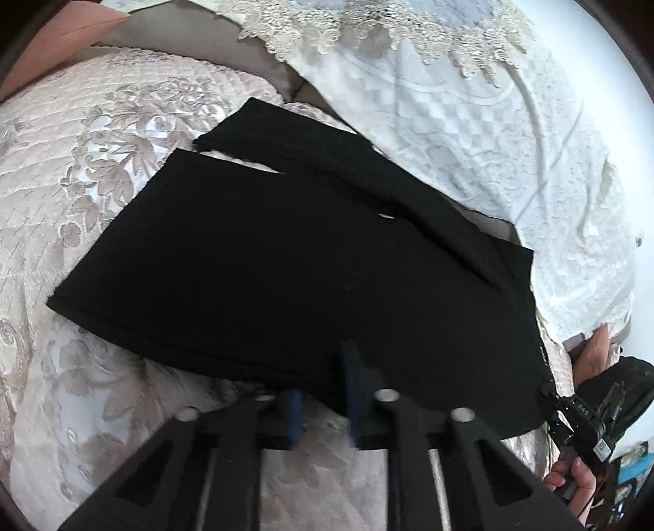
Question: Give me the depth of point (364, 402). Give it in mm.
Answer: The depth is 78 mm.

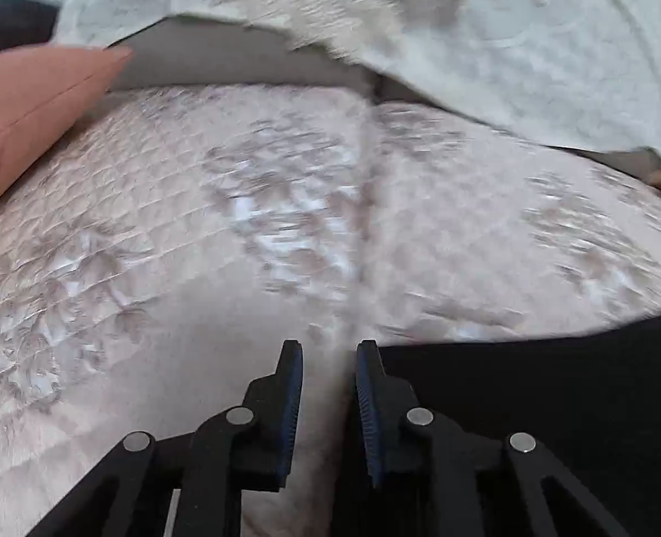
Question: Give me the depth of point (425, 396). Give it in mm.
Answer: The depth is 165 mm.

